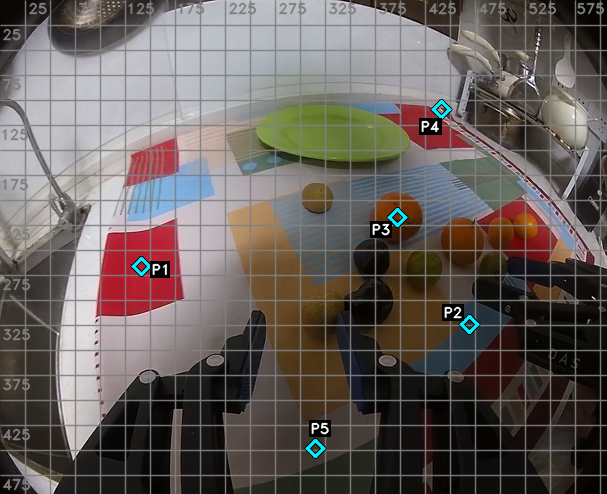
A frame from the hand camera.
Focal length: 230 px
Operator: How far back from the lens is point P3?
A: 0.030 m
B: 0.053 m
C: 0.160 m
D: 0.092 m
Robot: C
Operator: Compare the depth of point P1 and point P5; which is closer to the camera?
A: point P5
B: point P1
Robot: A
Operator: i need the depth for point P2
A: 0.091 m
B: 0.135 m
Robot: B
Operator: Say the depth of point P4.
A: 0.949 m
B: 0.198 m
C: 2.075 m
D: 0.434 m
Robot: D
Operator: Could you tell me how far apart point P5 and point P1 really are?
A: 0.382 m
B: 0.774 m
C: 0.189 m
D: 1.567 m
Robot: C
